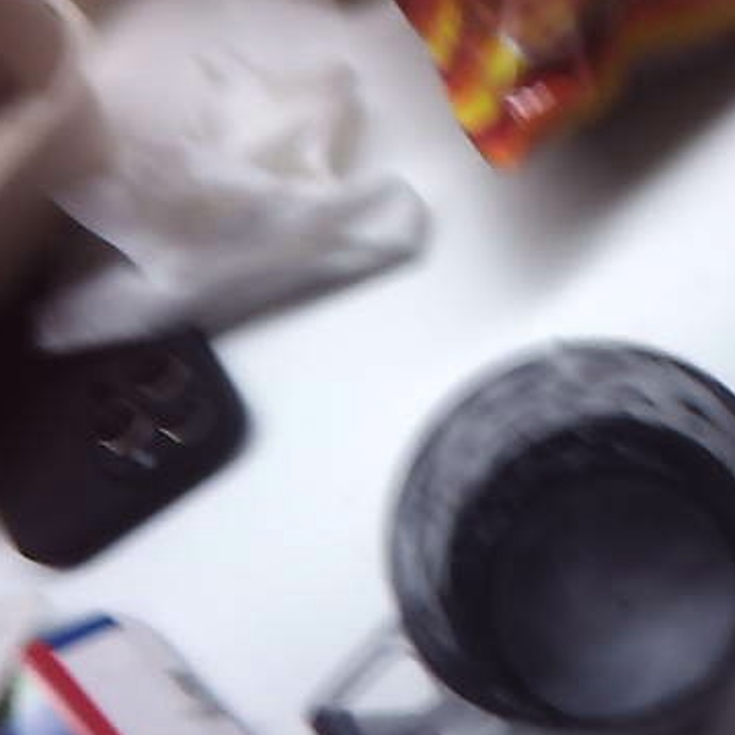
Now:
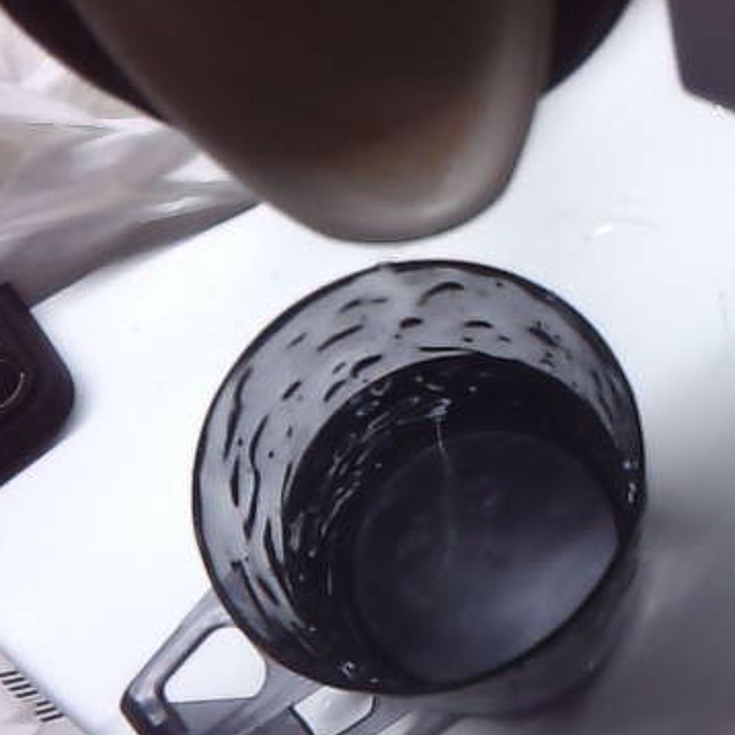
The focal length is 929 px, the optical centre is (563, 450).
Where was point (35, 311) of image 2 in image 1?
[214, 347]
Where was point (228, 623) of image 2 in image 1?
[401, 647]
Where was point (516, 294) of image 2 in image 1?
[675, 374]
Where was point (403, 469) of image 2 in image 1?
[541, 513]
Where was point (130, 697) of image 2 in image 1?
[323, 707]
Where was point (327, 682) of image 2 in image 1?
[497, 709]
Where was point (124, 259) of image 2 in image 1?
[296, 305]
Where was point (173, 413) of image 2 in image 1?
[334, 448]
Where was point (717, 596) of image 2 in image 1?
out of view
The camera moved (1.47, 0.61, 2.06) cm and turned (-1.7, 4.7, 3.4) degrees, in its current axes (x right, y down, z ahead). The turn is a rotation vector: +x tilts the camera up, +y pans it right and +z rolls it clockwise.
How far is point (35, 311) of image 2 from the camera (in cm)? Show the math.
Match in image 1: (214, 347)
Lens distortion: small
Without the rotation = (214, 347) rotated by (1.7, -4.7, -3.4) degrees = (116, 339)
Parallax in x = 116 - 35 = 81 px
Pixels from centre = 116 - 563 = -447 px
Depth = (focal length * move right - pixels from centre * move ahead) / parallax = (929 * 1.47 - (-447) * 2.06) / 81 = (1365.63 - (-920.82)) / 81 = 2286.45 / 81 = 28.2 cm
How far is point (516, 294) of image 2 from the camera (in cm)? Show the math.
Match in image 1: (675, 374)
Lens distortion: small
Without the rotation = (675, 374) rotated by (1.7, -4.7, -3.4) degrees = (593, 343)
Parallax in x = 593 - 516 = 77 px
Pixels from centre = 593 - 563 = 30 px
Depth = (focal length * move right - pixels from centre * move ahead) / parallax = (929 * 1.47 - 30 * 2.06) / 77 = (1365.63 - 61.8) / 77 = 1303.83 / 77 = 16.9 cm
